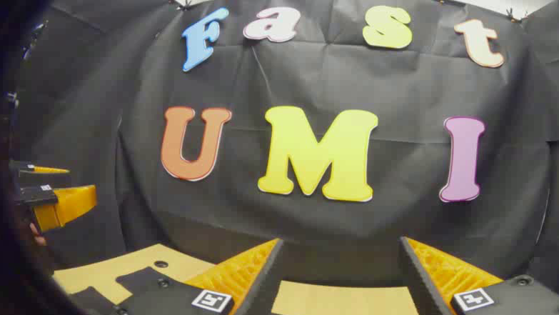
how much further back is the point at (238, 52) compared to the point at (370, 116)
In cm, please.

around 16.9 cm

How far away from the viewer does the table near (340, 303) sit in cm?

around 55.0 cm

How far would I have to move to get from the table near (340, 303) to the point at (238, 52) in a straight line in cm?

around 107.7 cm

Which is closer to where the photo was taken from, the point at (378, 263) or the point at (279, 7)?

the point at (378, 263)

Looking at this photo, what's the depth of the point at (457, 181) in cm?

around 55.4 cm

The point at (345, 278): more than 50 cm from the lens or not?

yep

Report the depth value at the point at (228, 127). In cm, please.

around 78.6 cm

